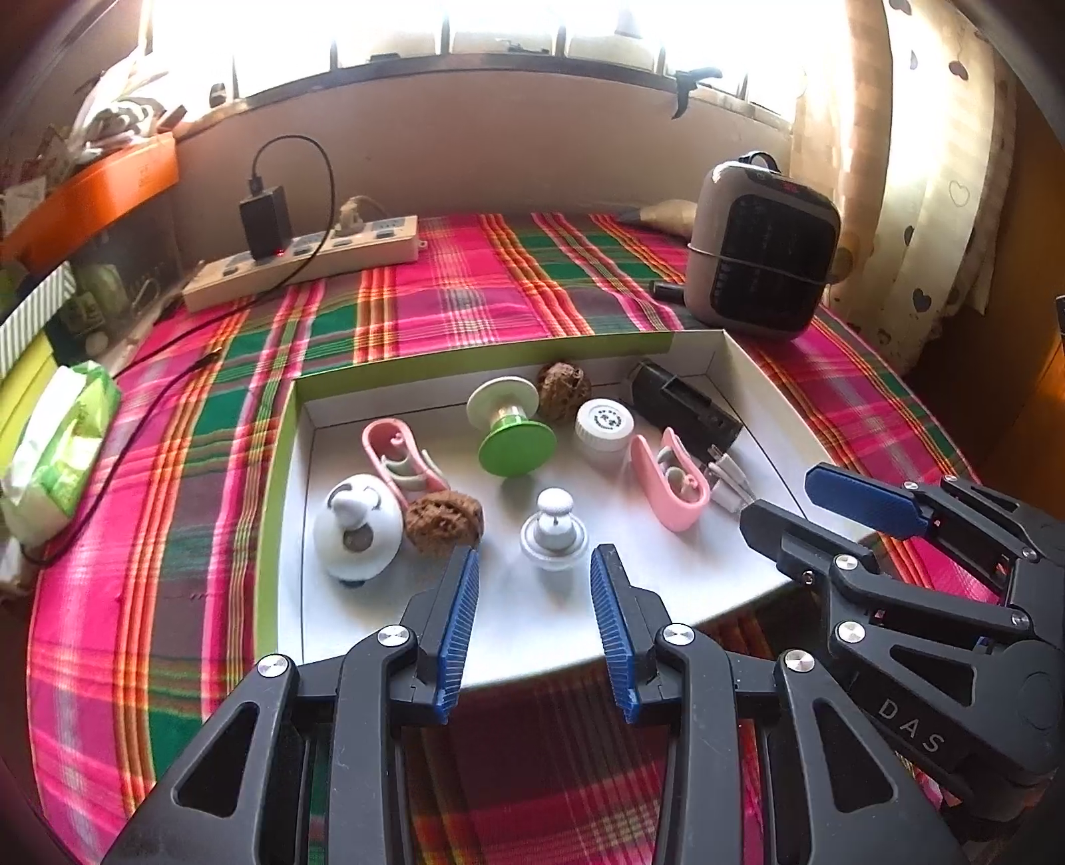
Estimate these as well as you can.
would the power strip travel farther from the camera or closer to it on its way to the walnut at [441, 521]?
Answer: closer
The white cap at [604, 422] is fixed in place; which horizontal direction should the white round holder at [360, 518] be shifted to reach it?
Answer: right
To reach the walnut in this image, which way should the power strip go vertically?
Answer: down
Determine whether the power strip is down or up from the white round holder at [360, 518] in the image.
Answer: up
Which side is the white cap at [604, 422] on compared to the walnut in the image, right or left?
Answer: right
